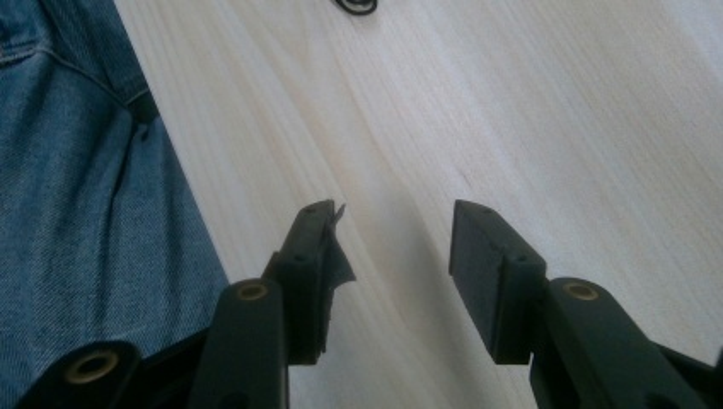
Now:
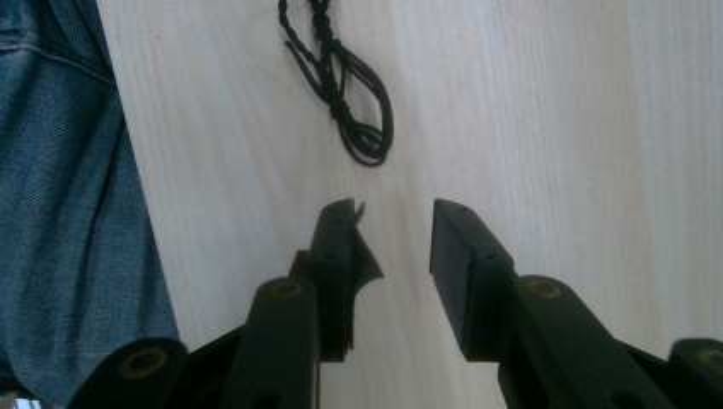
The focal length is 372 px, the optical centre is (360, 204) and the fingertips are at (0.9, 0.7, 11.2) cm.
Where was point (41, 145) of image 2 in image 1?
[59, 134]
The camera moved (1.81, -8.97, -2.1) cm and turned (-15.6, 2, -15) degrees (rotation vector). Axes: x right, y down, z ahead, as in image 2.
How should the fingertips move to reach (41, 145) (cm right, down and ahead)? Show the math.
In image 1: (59, 134)
Lens distortion: small
Without the rotation = (59, 134) rotated by (15.6, -2, 15) degrees = (43, -77)
Parallax in y = -77 − 145 = -222 px
Pixels from centre = -77 − 204 = -281 px
Depth = (focal length × move down − pixels from centre × move ahead) / parallax = (372 × (-8.97) − (-281) × (-2.1)) / (-222) = (-3336.84 − 590.1) / (-222) = -3926.94 / (-222) = 17.7 cm
Right of the camera ≈ -15.4 cm
Down from the camera ≈ -2.8 cm
From the fingertips = (right, down, depth) − fingertips = (-15.4, -2.8, 17.7) − (0.9, 0.7, 11.2) = (-16.3, -3.5, 6.5) cm
Would the fingertips close on that exact spot? no
